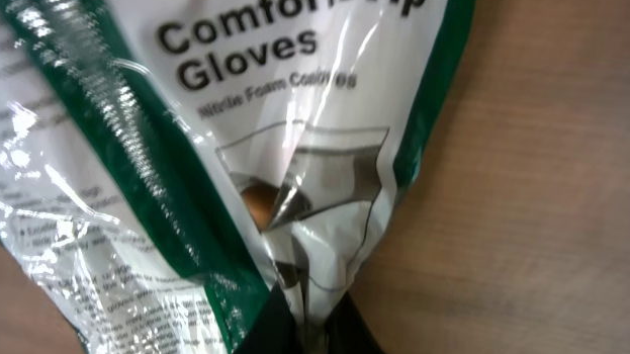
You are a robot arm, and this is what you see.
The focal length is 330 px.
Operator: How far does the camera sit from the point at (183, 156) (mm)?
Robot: 88 mm
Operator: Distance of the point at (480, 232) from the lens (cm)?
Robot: 7.9 cm
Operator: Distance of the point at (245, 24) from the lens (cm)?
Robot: 7.2 cm
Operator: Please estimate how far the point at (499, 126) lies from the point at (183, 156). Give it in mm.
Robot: 77 mm
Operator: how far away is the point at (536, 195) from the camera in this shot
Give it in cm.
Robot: 7.2 cm
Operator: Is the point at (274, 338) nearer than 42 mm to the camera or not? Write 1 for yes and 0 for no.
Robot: 0
